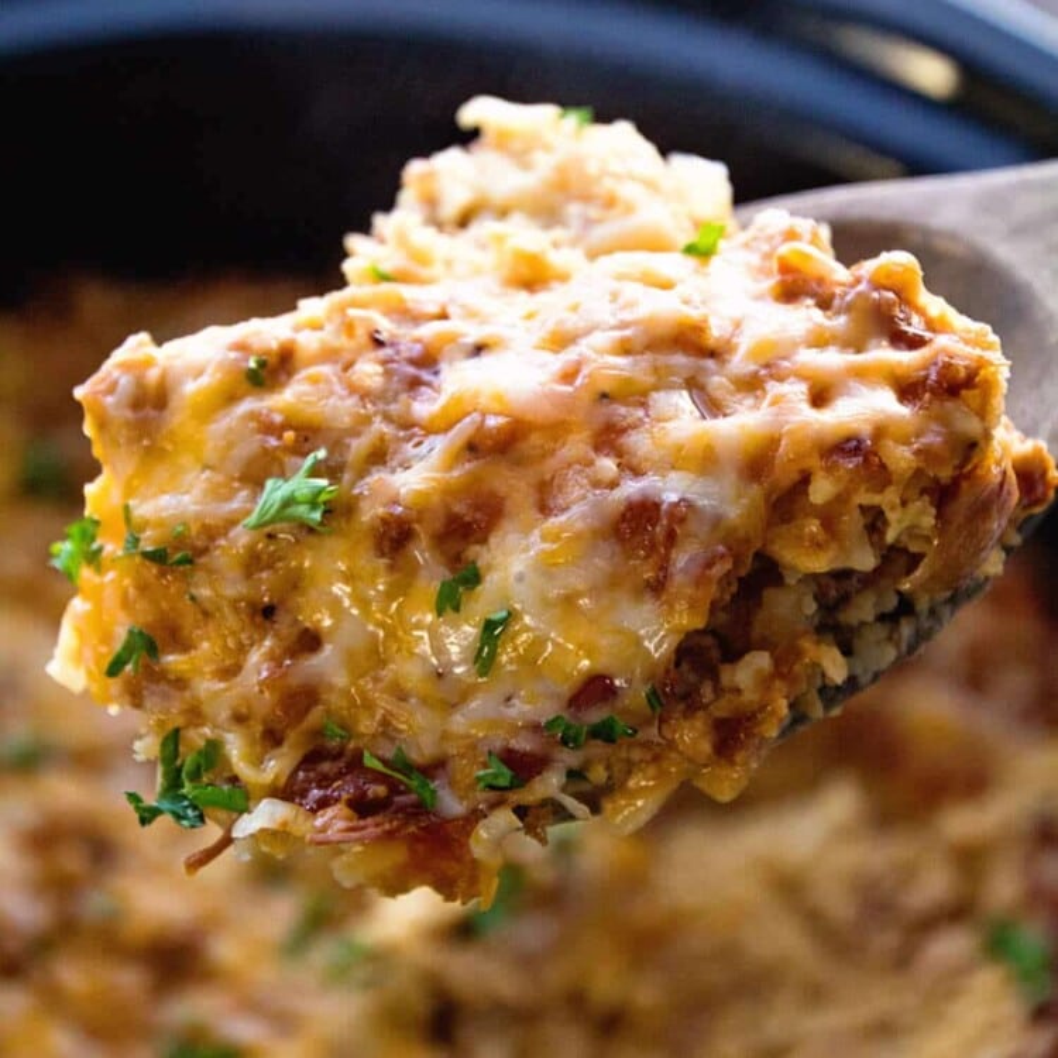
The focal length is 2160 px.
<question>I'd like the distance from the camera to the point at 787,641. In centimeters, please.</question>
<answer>Approximately 22.3 cm.</answer>
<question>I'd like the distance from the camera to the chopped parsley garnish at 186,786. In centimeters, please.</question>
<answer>Approximately 22.5 cm.</answer>
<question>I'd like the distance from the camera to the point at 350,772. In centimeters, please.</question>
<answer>Approximately 22.1 cm.</answer>
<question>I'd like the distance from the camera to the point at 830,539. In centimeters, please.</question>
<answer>Approximately 21.6 cm.</answer>
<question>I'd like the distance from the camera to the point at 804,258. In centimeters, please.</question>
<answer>Approximately 22.9 cm.</answer>
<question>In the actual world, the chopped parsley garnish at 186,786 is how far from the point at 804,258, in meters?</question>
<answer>Approximately 0.086 m.</answer>
